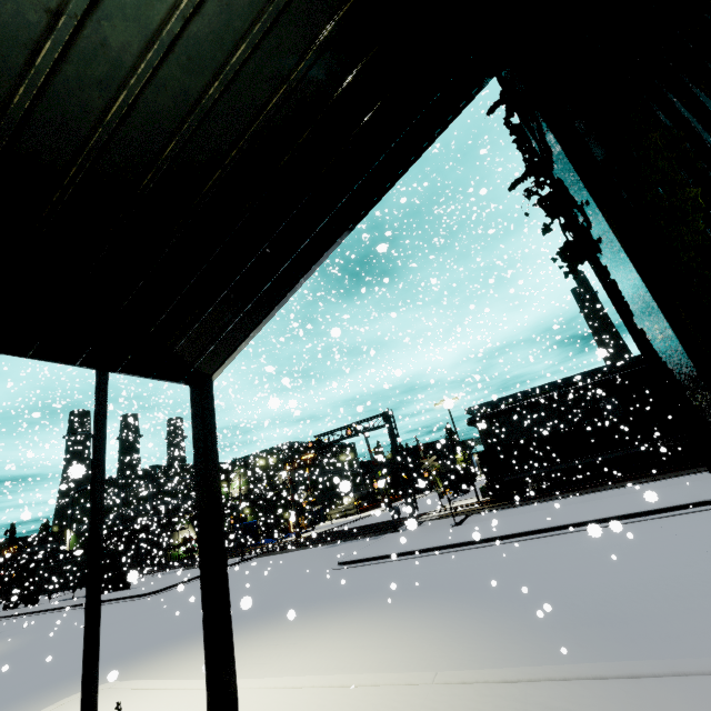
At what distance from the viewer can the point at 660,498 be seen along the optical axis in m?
15.5

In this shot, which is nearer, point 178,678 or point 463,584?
point 178,678

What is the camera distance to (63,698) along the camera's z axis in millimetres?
9703

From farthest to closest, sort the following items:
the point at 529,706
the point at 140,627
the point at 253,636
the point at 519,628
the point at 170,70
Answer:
the point at 140,627 → the point at 253,636 → the point at 519,628 → the point at 529,706 → the point at 170,70

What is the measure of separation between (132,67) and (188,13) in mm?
599

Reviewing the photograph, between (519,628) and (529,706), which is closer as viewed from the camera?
(529,706)

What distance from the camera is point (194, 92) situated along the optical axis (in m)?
3.14

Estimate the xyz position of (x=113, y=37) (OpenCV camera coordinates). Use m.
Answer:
(-1.80, -2.37, 2.65)

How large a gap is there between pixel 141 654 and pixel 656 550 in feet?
53.8

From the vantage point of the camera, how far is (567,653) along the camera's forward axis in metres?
6.08

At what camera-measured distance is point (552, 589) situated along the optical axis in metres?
9.04

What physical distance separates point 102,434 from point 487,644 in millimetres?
8827

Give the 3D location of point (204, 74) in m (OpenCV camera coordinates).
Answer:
(-1.31, -2.44, 3.09)

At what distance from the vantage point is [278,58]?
10.8 ft

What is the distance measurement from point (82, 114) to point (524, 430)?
50.4 m

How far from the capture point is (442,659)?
22.6 feet

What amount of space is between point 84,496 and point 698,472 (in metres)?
85.4

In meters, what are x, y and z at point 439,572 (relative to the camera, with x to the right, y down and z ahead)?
(3.11, 8.05, 13.17)

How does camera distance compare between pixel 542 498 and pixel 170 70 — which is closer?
pixel 170 70

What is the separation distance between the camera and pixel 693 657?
5.24 metres

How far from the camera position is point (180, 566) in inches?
1644

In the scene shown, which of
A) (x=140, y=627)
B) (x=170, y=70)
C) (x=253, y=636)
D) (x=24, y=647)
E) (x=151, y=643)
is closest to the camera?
(x=170, y=70)

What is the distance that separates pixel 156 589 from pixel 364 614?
23.6m
